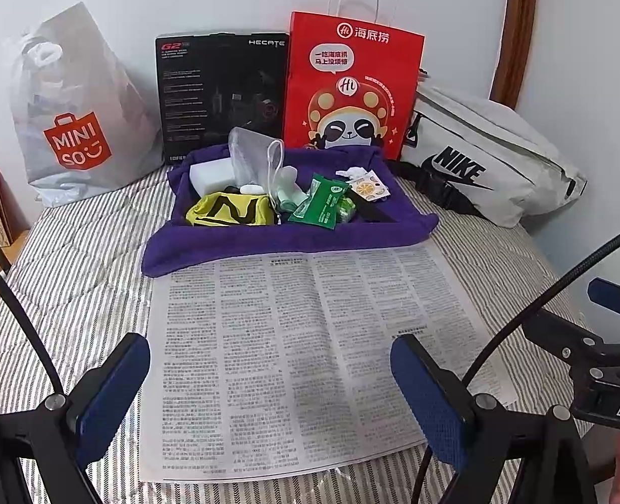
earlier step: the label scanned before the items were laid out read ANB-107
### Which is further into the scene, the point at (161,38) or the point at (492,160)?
The point at (492,160)

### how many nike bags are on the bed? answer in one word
one

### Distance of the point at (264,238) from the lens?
Approx. 36.3 cm

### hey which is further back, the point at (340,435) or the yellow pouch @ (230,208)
The yellow pouch @ (230,208)

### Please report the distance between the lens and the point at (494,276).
Approx. 41.1 cm

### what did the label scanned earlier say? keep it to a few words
it read ANB-107

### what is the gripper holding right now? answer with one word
nothing

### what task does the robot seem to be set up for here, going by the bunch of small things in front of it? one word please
sorting

